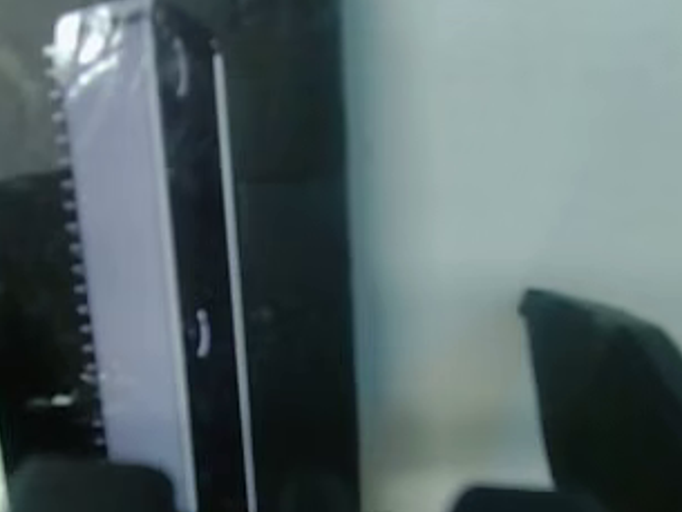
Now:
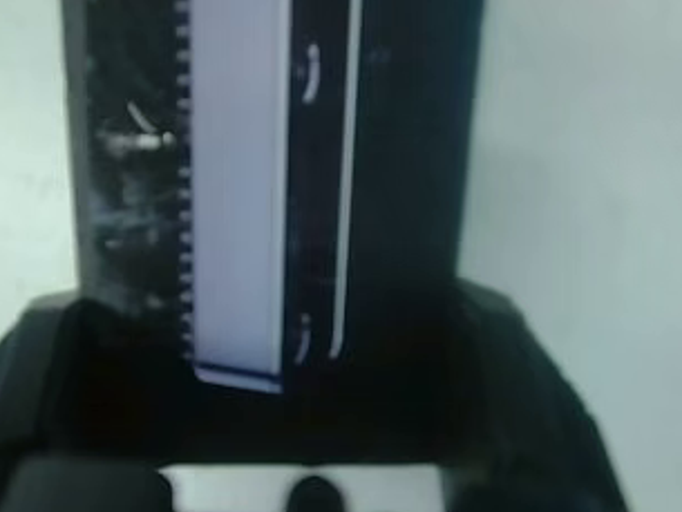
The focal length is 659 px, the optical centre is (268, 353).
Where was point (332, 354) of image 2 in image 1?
moved
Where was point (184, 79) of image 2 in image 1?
moved
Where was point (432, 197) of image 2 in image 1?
moved
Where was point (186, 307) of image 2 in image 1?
moved
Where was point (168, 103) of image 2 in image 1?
moved
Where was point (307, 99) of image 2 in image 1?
moved
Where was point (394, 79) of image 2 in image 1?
moved
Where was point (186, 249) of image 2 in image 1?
moved
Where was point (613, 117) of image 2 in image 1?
out of view
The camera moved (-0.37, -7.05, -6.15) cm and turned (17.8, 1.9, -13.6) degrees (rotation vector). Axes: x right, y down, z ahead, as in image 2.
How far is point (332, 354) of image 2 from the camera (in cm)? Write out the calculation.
In image 1: it moved, so can't triangulate
Depth ≈ 9.7 cm
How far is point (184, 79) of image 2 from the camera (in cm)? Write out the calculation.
In image 1: it moved, so can't triangulate
Depth ≈ 8.6 cm
